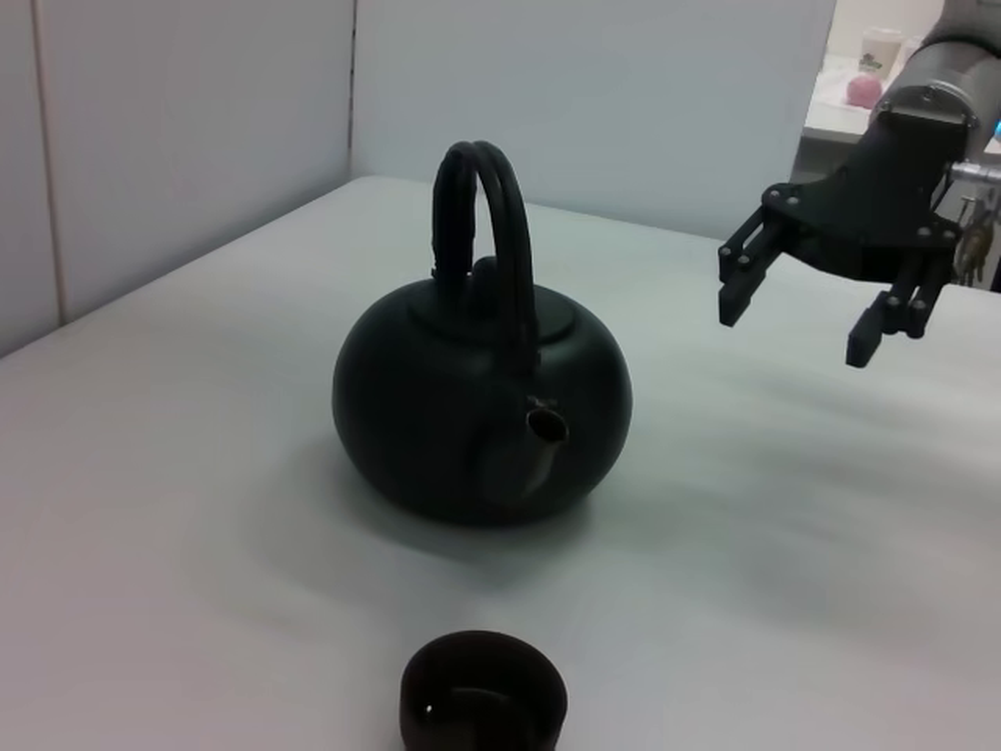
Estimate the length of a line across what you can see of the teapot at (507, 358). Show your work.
Real span ≈ 12.2 cm
Endpoints: (389, 294), (629, 424)
Span in the image = √((629 - 389)² + (424 - 294)²) = 273 px
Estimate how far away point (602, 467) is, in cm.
42.1
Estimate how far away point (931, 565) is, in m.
0.43
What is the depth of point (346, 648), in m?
0.35
